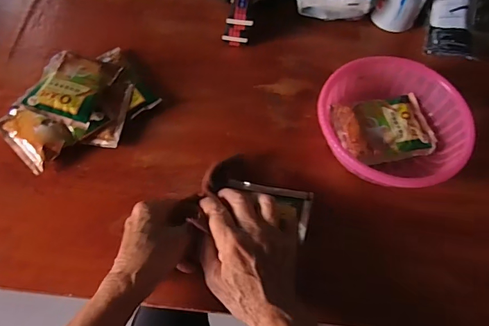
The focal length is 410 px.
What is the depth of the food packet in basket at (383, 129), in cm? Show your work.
Edge pixels: (337, 137), (428, 124)
True size ≈ 11.2 cm
Size in pixels = sqrt((428 - 337)^2 + (137 - 124)^2) = 92 px
Distance = focal length * true size / size in pixels = 410 * 11.2 / 92 = 49.9 cm
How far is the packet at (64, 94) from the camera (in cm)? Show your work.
Edge pixels: (20, 101), (121, 67)
True size ≈ 12.6 cm
Size in pixels = sqrt((121 - 20)^2 + (101 - 67)^2) = 107 px
Distance = focal length * true size / size in pixels = 410 * 12.6 / 107 = 48.3 cm
